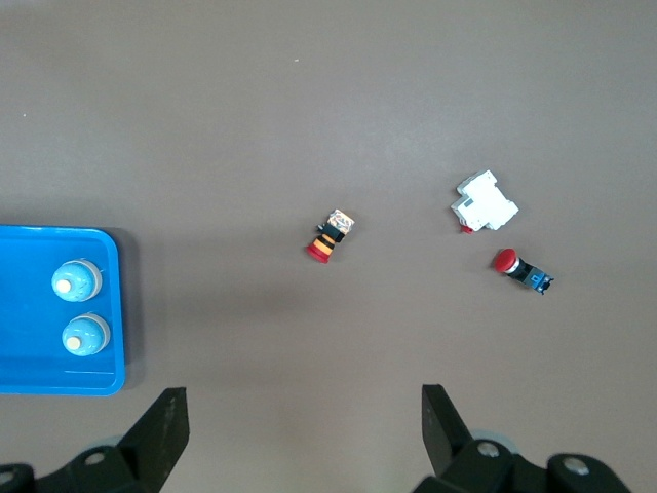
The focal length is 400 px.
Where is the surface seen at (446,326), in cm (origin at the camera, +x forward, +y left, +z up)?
(61.9, -18.0, -12.2)

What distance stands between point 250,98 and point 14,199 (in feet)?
1.286

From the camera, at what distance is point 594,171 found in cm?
57.7

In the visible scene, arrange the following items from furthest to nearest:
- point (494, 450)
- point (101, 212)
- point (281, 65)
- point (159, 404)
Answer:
point (101, 212) → point (281, 65) → point (159, 404) → point (494, 450)

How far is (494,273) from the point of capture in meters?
0.604

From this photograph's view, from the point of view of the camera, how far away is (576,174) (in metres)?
0.578

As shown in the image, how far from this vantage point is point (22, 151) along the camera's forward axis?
0.584 meters

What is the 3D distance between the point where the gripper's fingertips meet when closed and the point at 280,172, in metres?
0.458

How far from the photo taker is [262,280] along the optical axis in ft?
2.005

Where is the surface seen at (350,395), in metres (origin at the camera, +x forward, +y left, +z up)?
(0.641, -0.032, -0.239)

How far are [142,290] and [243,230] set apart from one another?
0.188 metres

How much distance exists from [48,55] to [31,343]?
44.0 cm

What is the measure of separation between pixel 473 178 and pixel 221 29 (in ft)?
1.348

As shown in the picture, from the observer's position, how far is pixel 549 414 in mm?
641

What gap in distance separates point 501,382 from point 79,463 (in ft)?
2.134

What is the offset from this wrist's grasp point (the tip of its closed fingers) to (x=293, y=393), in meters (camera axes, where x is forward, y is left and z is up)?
(0.478, 0.050, -0.176)

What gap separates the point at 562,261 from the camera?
600 mm

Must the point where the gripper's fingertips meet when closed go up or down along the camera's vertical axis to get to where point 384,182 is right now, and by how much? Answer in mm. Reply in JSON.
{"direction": "up", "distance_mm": 156}

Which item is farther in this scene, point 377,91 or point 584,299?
point 584,299

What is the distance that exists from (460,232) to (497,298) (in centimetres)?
12.0

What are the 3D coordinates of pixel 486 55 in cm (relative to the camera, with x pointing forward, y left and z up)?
(55.3, -21.8, 27.0)

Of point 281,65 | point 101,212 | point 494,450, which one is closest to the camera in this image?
point 494,450

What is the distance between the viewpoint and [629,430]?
643mm

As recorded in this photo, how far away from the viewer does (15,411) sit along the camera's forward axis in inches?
25.78

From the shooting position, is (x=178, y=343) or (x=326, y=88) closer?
(x=326, y=88)

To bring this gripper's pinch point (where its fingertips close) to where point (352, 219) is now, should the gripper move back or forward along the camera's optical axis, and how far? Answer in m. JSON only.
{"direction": "forward", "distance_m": 0.430}
